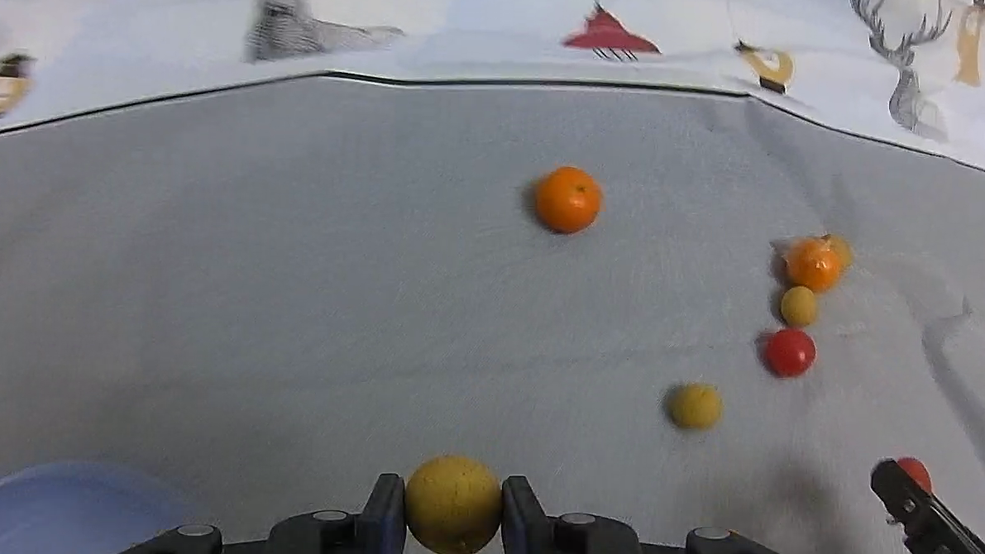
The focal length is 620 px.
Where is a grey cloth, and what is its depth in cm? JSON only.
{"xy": [265, 298], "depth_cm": 30.8}
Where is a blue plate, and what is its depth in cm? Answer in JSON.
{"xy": [49, 521], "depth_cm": 22.9}
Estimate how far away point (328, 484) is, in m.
0.275
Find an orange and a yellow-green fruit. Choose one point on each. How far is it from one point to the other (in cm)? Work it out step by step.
Orange: pixel (567, 197), depth: about 33.5 cm
Yellow-green fruit: pixel (453, 495), depth: about 12.9 cm
Difference in the image plane: about 13.0 cm
Depth difference = 33.5 - 12.9 = 20.6 cm
Distance = sqrt(difference in the image plane^2 + depth difference^2) = sqrt(13.0^2 + 20.6^2) = 24.4 cm
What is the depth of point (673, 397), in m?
0.319
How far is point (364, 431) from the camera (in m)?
0.288
